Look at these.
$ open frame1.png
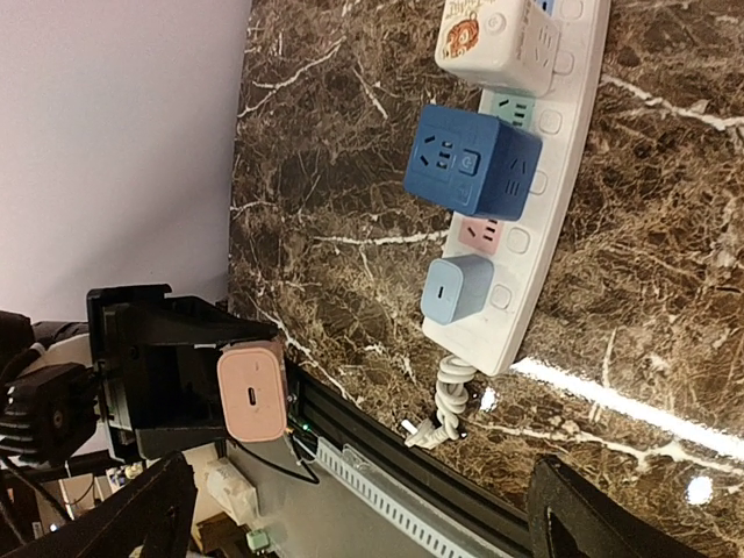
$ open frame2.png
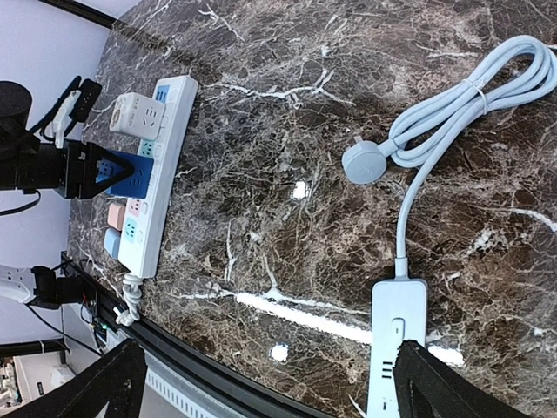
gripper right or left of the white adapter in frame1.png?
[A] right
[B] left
B
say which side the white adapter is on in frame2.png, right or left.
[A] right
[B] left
B
